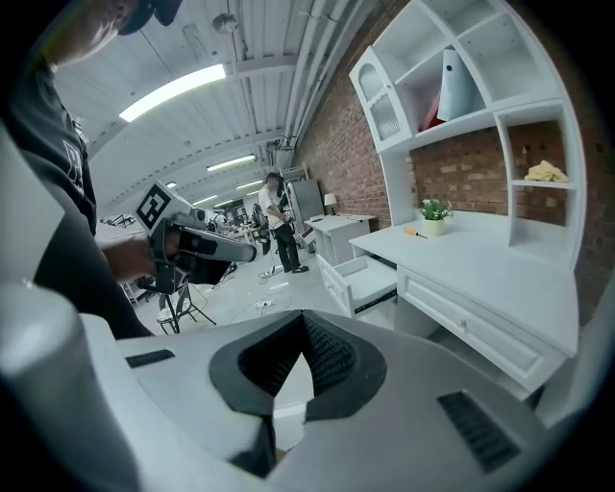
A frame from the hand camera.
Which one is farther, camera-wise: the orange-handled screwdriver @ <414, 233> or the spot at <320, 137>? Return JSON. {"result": "spot at <320, 137>"}
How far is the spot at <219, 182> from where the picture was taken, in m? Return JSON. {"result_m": 3.847}
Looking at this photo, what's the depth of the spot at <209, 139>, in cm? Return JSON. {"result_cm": 233.7}
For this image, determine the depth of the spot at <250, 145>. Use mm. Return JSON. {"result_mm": 2864}
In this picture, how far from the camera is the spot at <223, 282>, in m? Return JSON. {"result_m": 2.671}
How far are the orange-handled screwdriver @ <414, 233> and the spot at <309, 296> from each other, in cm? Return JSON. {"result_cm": 132.6}
